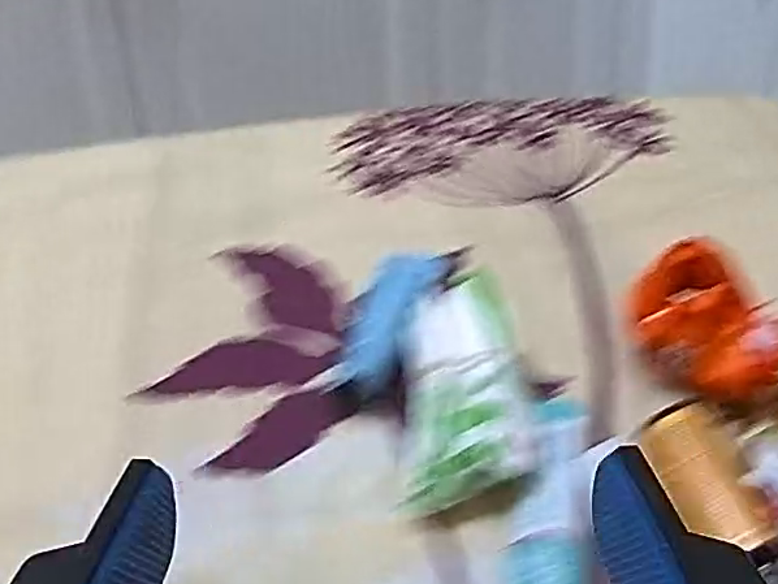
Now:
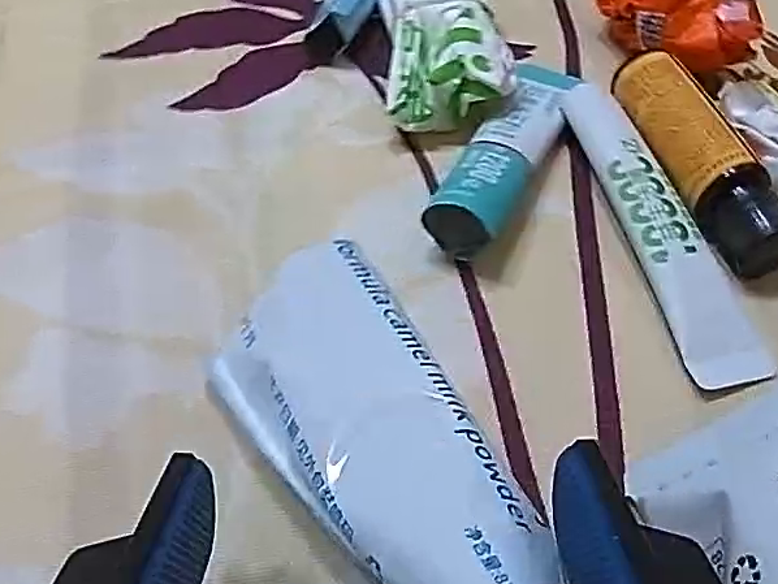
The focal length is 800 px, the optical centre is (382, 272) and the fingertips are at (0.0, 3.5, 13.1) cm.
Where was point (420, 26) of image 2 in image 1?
[442, 393]
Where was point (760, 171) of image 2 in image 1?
out of view
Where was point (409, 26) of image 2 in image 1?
[430, 394]
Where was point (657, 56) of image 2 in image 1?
[684, 412]
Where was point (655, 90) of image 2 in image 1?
[681, 455]
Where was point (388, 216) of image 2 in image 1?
out of view
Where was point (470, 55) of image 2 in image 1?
[490, 439]
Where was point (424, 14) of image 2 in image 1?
[446, 377]
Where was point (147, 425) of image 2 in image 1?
out of view
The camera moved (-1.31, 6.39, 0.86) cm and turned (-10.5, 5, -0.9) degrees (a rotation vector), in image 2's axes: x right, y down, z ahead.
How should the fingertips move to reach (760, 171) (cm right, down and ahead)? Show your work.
Match in image 1: out of view, so can't triangulate
Depth by eye ≈ 18.8 cm
Right of the camera ≈ 9.7 cm
Down from the camera ≈ -2.6 cm
Offset = (right, down, depth) - fingertips = (9.7, -2.6, 18.8) - (0.0, 3.5, 13.1) = (9.7, -6.1, 5.7) cm
Is that point where the fingertips would close? no
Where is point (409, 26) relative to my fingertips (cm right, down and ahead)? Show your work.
Match in image 1: (430, 394)
Lens distortion: small
Without the rotation = (430, 394) rotated by (10.5, -5, 0.9) degrees = (359, 246)
Disparity in y = 246 - 26 = 220 px
Pixels from centre = 246 - 272 = -26 px
Depth = (focal length × move down - pixels from centre × move ahead) / disparity = (800 × 6.39 - (-26) × 0.86) / 220 = (5112 - (-22.36)) / 220 = 5134.36 / 220 = 23.3 cm
Right of the camera ≈ 0.8 cm
Down from the camera ≈ -7.4 cm
Offset = (right, down, depth) - fingertips = (0.8, -7.4, 23.3) - (0.0, 3.5, 13.1) = (0.8, -10.9, 10.2) cm
Is that point where the fingertips would close? no
